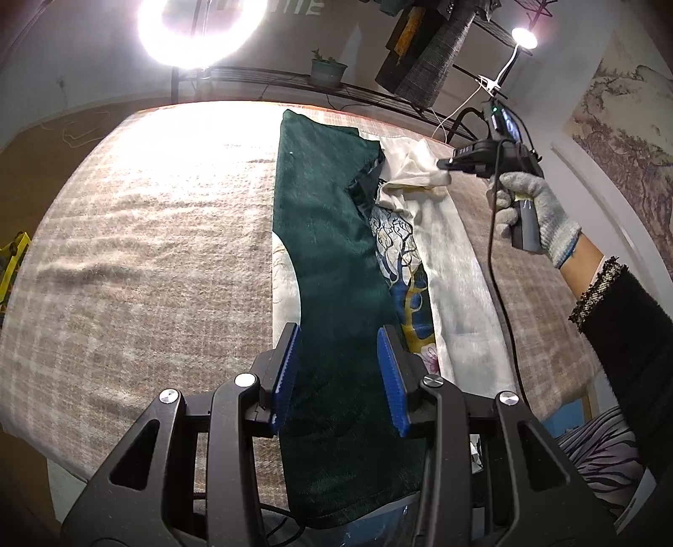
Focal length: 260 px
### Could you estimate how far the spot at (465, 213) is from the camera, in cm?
roughly 38.3 cm

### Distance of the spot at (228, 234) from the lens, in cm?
roughly 24.4 cm

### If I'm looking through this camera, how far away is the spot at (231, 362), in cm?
roughly 17.7 cm

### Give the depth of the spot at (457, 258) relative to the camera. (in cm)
roughly 30.4 cm

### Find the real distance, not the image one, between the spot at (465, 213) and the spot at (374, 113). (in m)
roughly 1.211 m

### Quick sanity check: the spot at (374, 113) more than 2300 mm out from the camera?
no

